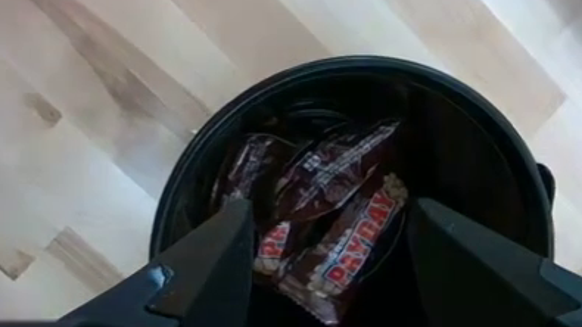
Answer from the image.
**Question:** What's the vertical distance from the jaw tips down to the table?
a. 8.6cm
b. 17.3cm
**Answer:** b.

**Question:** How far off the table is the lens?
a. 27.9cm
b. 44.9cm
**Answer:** a.

